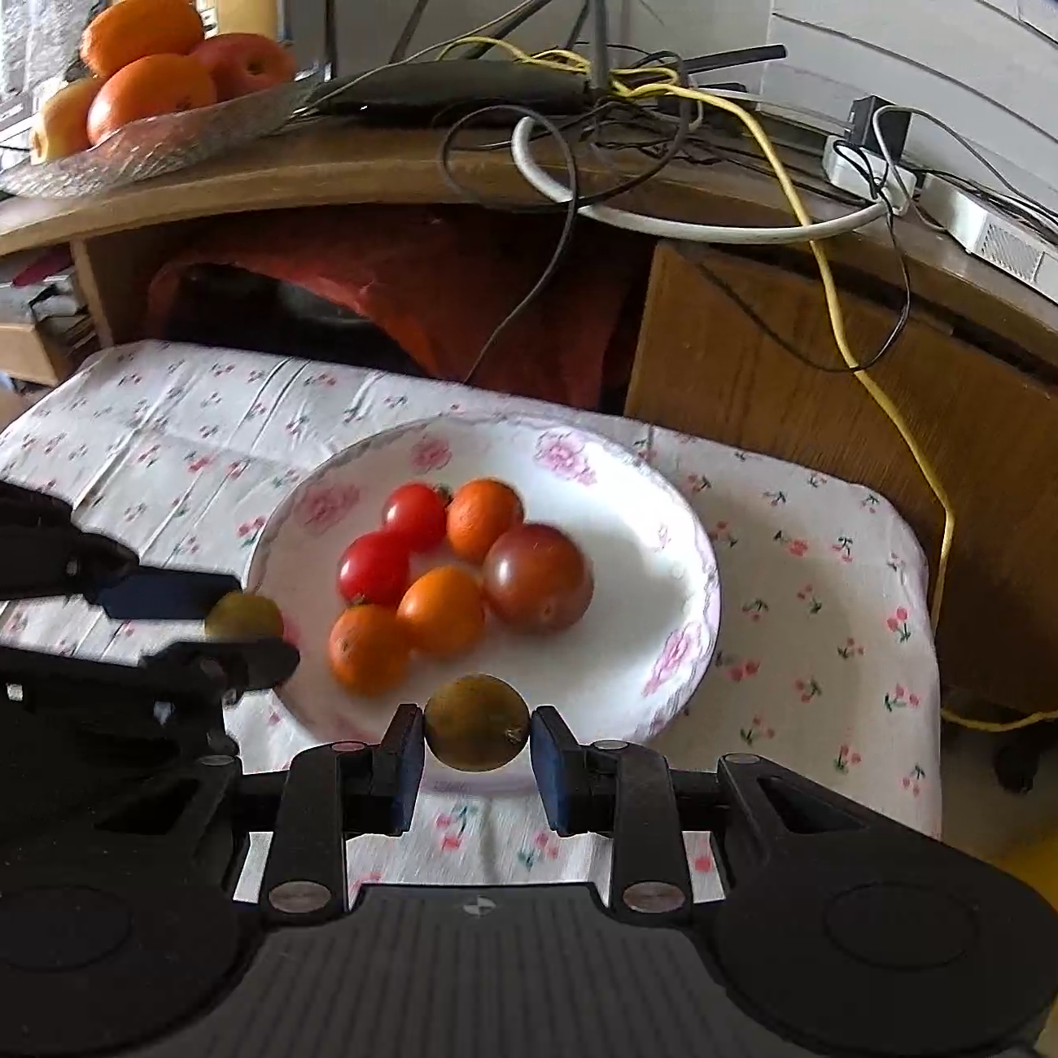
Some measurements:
Operator: To pick up the dark red-brown tomato, how wide is it across?
Robot: 4.0 cm
Operator: If you measured straight from the dark red-brown tomato at (536, 578) to the white flowered plate at (632, 504) with a ruler, what would you get?
Robot: 7.3 cm
Operator: Guess how far the white flowered plate is from the lens.
Robot: 26.0 cm
Operator: Need depth of the dark red-brown tomato from the camera.
Robot: 21.4 cm
